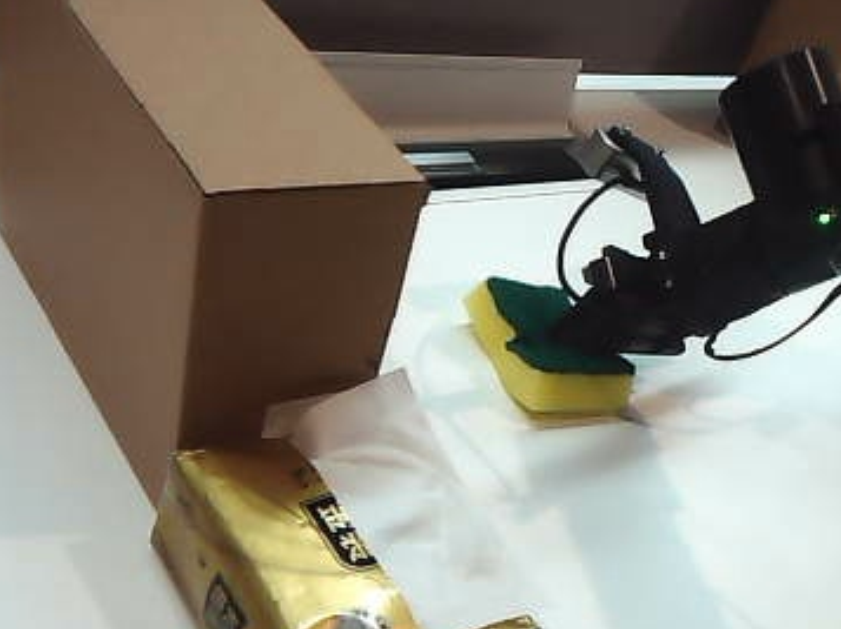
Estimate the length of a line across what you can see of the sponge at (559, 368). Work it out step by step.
Physical span ≈ 10.6 cm
Edges: (482, 285), (602, 414)
Span in pixels = √((602 − 482)² + (414 − 285)²) = 176 px
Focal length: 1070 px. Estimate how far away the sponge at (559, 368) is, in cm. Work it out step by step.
Depth = focal length × physical span ÷ span in pixels = 1070 × 10.6 ÷ 176 = 64.4 cm
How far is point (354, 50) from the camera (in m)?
0.82
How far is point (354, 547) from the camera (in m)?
0.41
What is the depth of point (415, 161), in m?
0.81
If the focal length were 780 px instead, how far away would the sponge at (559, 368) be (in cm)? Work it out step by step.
Depth = focal length × physical span ÷ span in pixels = 780 × 10.6 ÷ 176 = 47.0 cm
